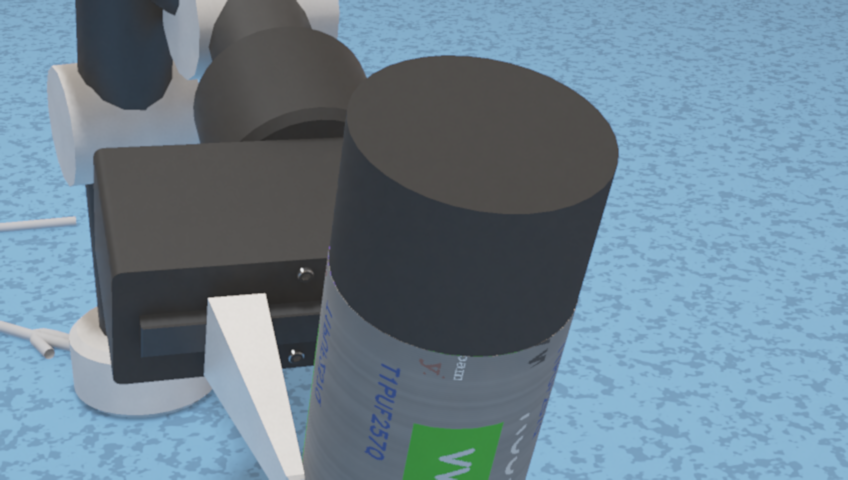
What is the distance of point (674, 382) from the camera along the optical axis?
25.93 inches

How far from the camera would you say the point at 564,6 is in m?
1.393

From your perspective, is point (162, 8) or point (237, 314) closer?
point (237, 314)

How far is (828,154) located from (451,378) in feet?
2.489

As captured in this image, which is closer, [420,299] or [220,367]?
[420,299]

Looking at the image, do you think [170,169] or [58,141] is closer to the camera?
[170,169]

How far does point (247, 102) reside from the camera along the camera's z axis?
43.4 centimetres

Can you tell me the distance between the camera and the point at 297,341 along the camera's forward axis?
39.3cm

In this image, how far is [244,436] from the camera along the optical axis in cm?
36.5

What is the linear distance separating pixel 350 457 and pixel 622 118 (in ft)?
2.531

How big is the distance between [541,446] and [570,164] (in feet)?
1.145

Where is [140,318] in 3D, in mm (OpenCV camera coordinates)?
(-83, 23, 375)

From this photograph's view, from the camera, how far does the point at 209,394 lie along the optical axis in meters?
0.641

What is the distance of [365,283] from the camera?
28.0 centimetres

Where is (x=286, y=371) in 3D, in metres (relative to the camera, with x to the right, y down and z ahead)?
(-0.071, 0.068, 0.663)

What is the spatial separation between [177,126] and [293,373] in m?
0.153

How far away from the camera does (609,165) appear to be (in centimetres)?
27.5

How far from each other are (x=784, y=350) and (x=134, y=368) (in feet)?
1.357

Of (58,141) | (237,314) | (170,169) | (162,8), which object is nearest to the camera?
(237,314)

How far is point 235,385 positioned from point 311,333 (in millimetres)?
37

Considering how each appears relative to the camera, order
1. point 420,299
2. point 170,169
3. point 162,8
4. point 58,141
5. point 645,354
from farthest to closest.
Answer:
point 645,354, point 58,141, point 162,8, point 170,169, point 420,299

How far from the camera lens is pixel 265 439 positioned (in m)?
0.348

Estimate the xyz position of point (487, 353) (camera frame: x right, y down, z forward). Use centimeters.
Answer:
(1.4, 2.5, 28.2)
